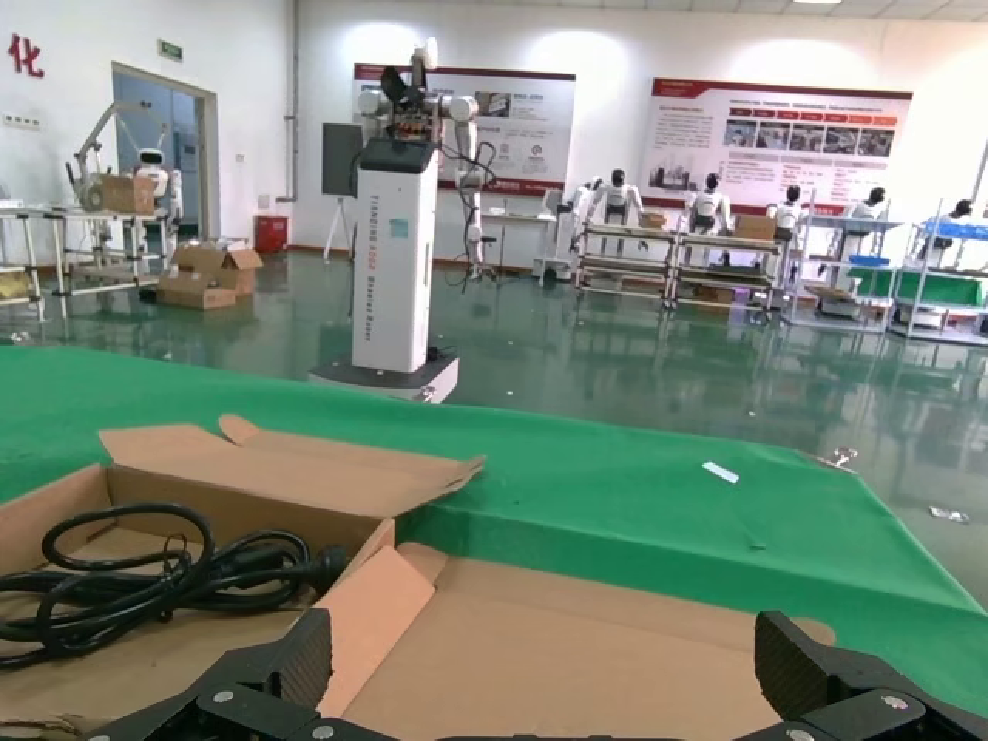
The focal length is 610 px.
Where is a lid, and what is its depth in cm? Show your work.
Position in the image: (341, 477)
Edge pixels: (101, 433), (449, 492)
Span in pixels = sqrt((449 - 101)^2 + (492 - 433)^2) = 353 px
Physical span: about 32.2 cm
Distance = focal length * physical span / span in pixels = 610 * 32.2 / 353 = 55.6 cm
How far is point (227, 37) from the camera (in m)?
6.05
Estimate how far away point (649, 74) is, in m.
6.11
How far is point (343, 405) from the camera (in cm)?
79.5
